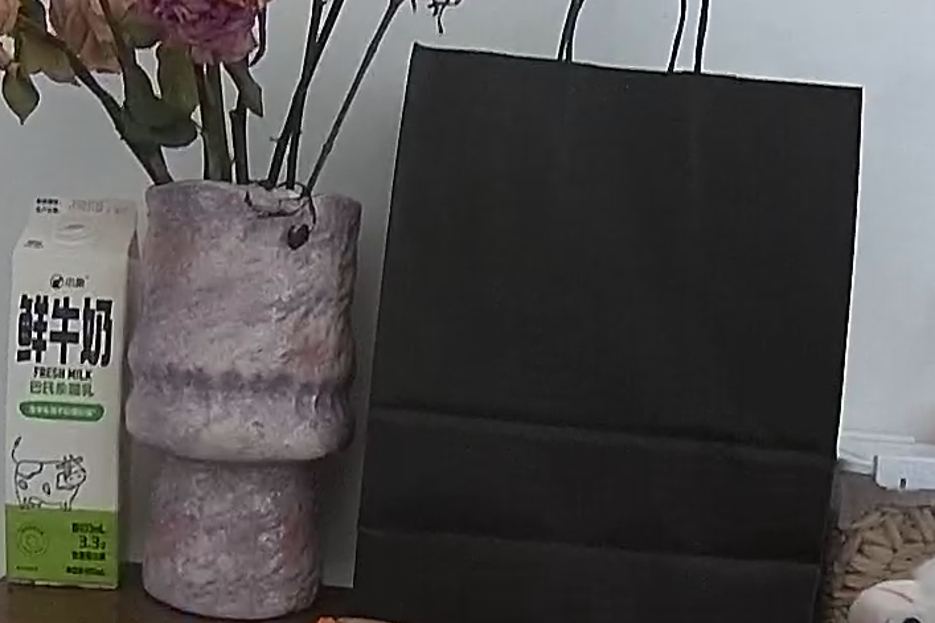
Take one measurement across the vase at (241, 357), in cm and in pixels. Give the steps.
Actual size ≈ 23.9 cm
Endpoints: (229, 618), (249, 187)
Size in the image = √((249 - 229)² + (618 - 187)²) = 431 px
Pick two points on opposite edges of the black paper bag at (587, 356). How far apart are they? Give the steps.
Actual size ≈ 25.1 cm
Endpoints: (376, 337), (841, 380)
Size in the image = √((841 - 376)² + (380 - 337)²) = 467 px
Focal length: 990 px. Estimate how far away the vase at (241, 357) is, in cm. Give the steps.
Depth = focal length · actual size / size in the image = 990 · 23.9 / 431 = 54.9 cm
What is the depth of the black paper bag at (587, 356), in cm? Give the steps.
Depth = focal length · actual size / size in the image = 990 · 25.1 / 467 = 53.2 cm
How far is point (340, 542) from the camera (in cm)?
60.1
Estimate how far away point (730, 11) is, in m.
0.61
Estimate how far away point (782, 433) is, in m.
0.52
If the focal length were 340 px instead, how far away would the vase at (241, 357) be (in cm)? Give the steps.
Depth = focal length · actual size / size in the image = 340 · 23.9 / 431 = 18.9 cm
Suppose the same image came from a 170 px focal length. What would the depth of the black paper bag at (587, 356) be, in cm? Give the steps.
Depth = focal length · actual size / size in the image = 170 · 25.1 / 467 = 9.1 cm
